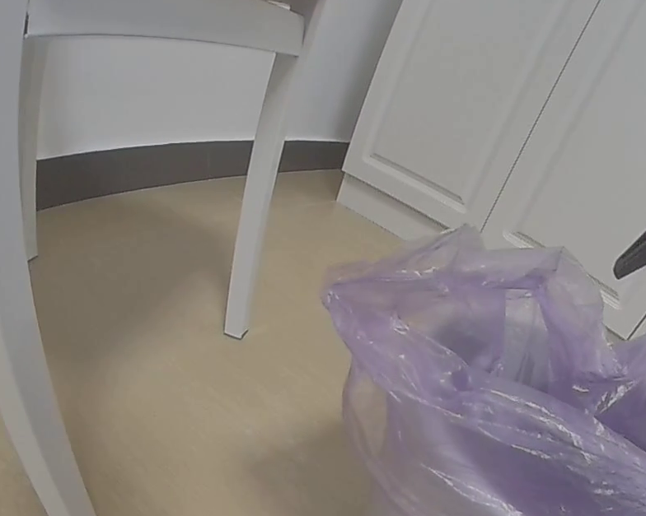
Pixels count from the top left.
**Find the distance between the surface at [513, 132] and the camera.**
33.4 inches

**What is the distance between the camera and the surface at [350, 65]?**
49.8 inches

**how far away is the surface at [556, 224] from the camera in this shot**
32.2 inches

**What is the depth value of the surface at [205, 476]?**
15.2 inches

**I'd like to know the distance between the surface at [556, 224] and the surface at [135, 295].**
30.4 inches

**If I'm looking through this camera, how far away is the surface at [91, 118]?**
31.7 inches

